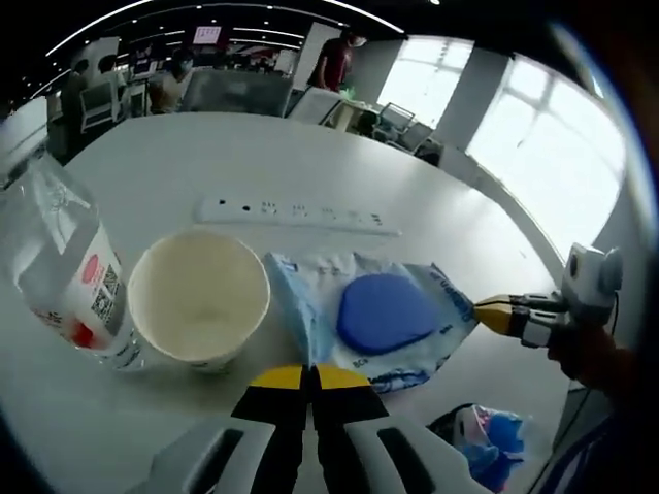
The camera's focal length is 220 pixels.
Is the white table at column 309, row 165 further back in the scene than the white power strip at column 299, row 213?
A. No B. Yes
B

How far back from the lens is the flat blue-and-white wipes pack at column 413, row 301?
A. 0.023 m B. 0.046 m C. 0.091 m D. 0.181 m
D

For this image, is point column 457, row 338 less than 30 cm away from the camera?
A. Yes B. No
A

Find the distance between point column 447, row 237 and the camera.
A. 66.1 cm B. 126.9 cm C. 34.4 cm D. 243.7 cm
C

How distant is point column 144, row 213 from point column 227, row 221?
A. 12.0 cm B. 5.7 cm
A

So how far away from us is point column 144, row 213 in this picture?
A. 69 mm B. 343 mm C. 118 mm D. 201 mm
D

